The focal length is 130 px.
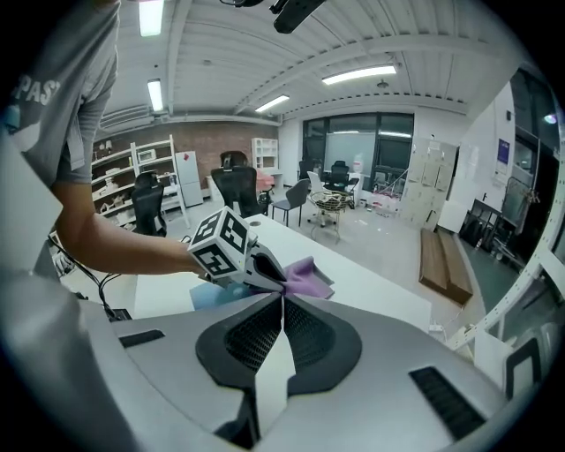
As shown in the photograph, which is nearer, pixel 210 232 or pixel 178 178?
pixel 210 232

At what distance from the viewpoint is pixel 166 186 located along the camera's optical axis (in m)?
2.663

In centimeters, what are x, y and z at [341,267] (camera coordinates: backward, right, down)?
(-38.2, 17.4, 12.7)

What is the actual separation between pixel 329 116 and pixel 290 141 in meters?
1.617

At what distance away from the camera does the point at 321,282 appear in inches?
12.74

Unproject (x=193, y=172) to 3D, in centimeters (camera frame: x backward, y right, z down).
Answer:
(-295.6, -237.2, -141.9)

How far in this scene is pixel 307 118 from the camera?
370.1 cm

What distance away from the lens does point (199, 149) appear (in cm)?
321.5

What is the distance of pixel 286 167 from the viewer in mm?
4905

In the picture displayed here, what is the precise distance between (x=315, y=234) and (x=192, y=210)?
308.0 cm

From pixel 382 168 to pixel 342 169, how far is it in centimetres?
107.7

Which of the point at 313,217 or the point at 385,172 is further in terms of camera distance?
the point at 385,172

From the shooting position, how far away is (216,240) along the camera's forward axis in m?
0.151

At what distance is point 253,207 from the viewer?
4.919 feet

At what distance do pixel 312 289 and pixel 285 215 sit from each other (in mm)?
2276

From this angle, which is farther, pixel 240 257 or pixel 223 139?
pixel 223 139

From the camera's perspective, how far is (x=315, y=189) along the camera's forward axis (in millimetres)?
1978
